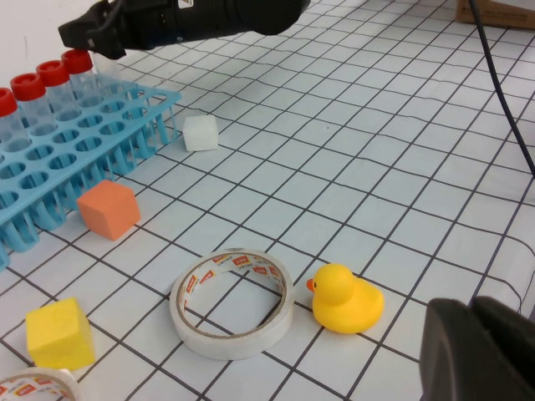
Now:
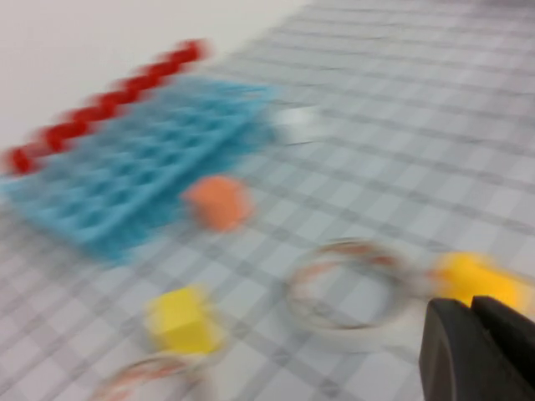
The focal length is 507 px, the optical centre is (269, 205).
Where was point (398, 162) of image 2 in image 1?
[290, 175]
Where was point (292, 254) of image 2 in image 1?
[184, 261]
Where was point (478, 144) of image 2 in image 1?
[361, 162]
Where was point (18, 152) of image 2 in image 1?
out of view
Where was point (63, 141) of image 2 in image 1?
out of view
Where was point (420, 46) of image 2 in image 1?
[321, 62]
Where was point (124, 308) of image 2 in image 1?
[8, 314]
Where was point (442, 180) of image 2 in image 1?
[326, 195]
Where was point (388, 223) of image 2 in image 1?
[275, 234]
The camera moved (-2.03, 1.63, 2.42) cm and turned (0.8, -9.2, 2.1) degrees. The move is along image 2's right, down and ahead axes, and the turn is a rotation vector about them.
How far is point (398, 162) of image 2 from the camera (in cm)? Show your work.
In image 1: (290, 175)
Lens distortion: small
Without the rotation = (290, 175) rotated by (-0.8, 9.2, -2.1) degrees = (372, 179)
Shift in x = 372 - 398 = -26 px
Pixels from centre = 372 - 269 = 103 px
Depth = (focal length * move right - pixels from centre * move ahead) / shift = (507 * (-2.03) - 103 * 2.42) / (-26) = (-1029.21 - 249.26) / (-26) = -1278.47 / (-26) = 49.2 cm
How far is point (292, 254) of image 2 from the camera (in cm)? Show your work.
In image 1: (184, 261)
Lens distortion: small
Without the rotation = (184, 261) rotated by (-0.8, 9.2, -2.1) degrees = (268, 269)
Shift in x = 268 - 292 = -24 px
Pixels from centre = 268 - 269 = -1 px
Depth = (focal length * move right - pixels from centre * move ahead) / shift = (507 * (-2.03) - (-1) * 2.42) / (-24) = (-1029.21 - (-2.42)) / (-24) = -1026.79 / (-24) = 42.8 cm
